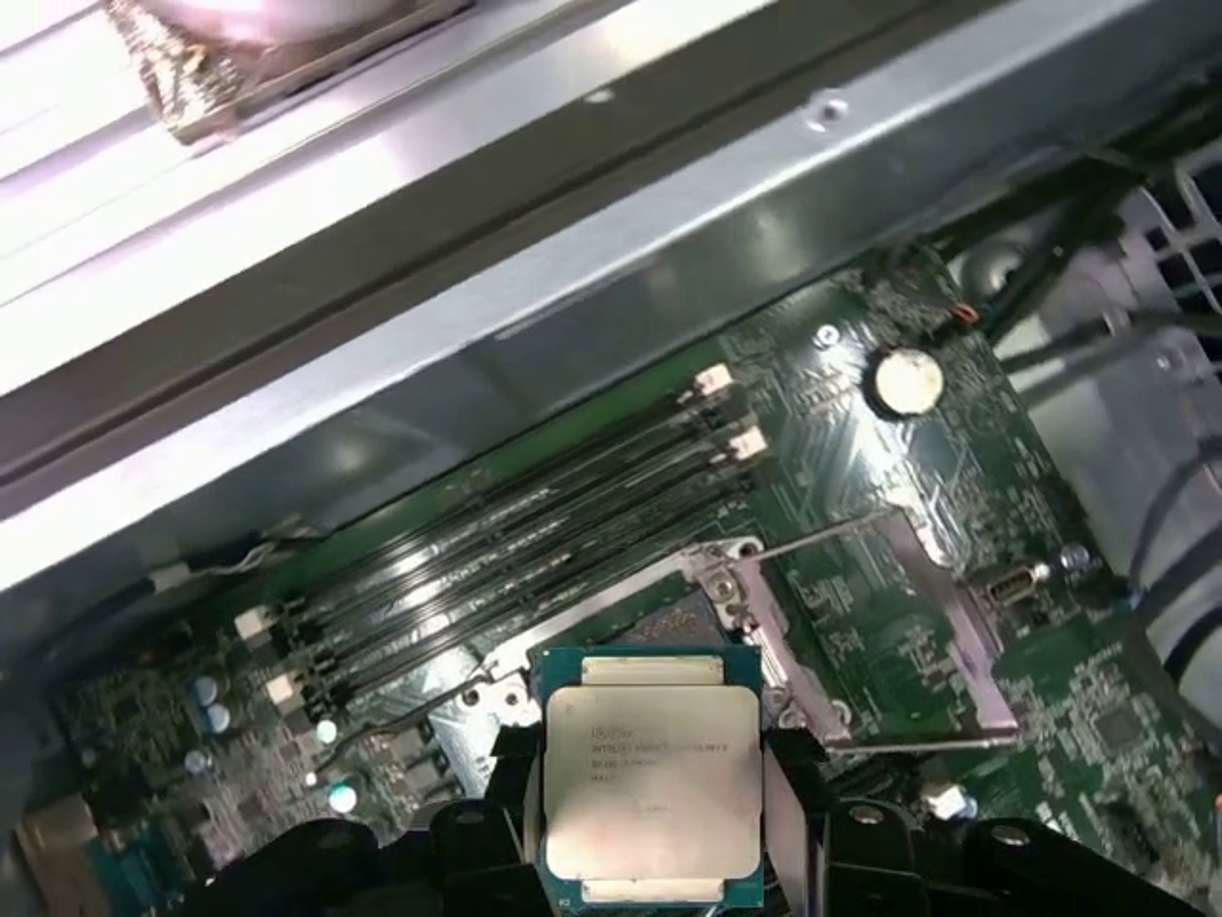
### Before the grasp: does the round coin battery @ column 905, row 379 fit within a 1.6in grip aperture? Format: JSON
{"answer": true}

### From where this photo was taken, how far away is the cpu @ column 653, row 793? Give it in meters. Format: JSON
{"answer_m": 0.145}

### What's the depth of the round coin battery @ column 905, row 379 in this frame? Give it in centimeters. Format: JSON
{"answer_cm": 22.7}

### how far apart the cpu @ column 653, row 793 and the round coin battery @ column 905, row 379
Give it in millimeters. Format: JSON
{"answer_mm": 146}

